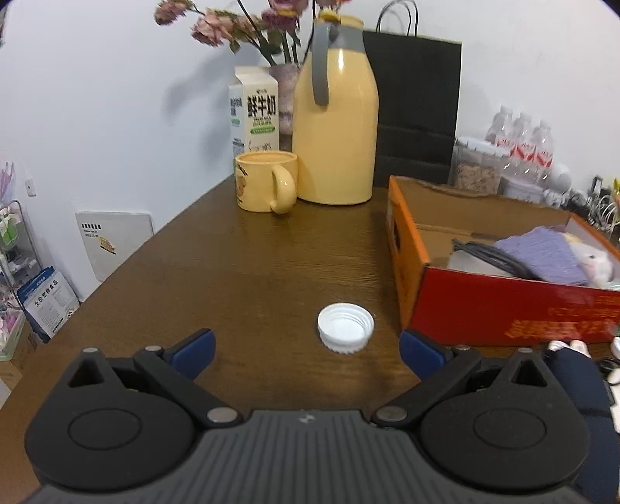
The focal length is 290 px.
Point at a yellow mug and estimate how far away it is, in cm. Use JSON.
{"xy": [266, 181], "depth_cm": 39.5}
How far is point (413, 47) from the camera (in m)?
0.42
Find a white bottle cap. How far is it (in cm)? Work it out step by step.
Pixel: (346, 327)
Endpoints: (317, 324), (372, 332)
Apparent span = sqrt((372 - 317)**2 + (332 - 324)**2) = 56 px
Actual span ~ 4.1 cm
Distance = focal length * actual span / apparent span = 290 * 4.1 / 56 = 21.2 cm
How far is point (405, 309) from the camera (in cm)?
21.4
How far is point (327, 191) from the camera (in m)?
0.44
